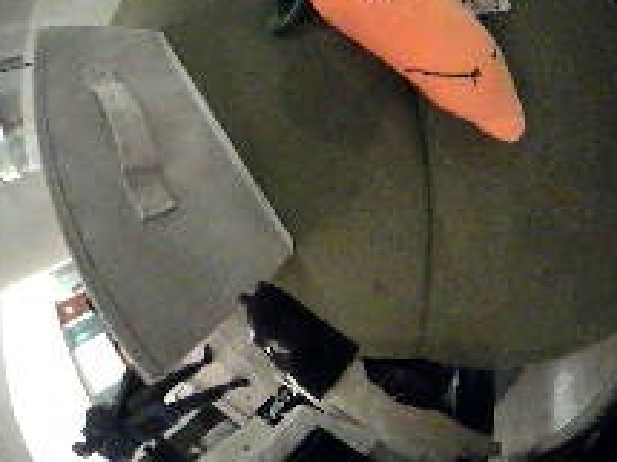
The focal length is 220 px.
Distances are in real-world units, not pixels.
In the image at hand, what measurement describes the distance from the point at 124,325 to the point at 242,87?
21.6 centimetres

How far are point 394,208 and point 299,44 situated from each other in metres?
0.155

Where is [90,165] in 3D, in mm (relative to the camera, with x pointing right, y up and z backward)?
(-139, 39, -90)

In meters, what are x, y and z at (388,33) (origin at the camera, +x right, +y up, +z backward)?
(0.045, 0.098, -0.079)

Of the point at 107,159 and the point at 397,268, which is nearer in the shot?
the point at 107,159

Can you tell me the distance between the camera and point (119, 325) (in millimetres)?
84

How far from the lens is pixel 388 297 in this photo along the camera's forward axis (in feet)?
0.679

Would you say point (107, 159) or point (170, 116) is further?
point (170, 116)

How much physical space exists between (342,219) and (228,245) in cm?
10.1

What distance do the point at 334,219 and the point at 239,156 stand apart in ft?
0.385

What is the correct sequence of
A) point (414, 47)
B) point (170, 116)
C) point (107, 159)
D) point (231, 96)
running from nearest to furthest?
point (414, 47) < point (107, 159) < point (170, 116) < point (231, 96)

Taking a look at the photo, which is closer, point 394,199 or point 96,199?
point 96,199

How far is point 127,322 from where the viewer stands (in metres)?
0.088

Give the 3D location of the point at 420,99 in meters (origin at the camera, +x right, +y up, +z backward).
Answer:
(0.082, 0.089, -0.126)

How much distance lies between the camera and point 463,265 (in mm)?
163

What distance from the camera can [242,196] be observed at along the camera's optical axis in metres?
0.185

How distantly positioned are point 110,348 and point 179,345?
21.413 ft

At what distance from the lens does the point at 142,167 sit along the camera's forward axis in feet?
0.378

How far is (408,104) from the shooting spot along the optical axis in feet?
0.431

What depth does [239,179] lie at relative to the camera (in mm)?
189

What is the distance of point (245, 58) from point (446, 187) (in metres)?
0.209

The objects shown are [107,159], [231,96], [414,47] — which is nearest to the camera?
[414,47]

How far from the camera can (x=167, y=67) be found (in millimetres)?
159
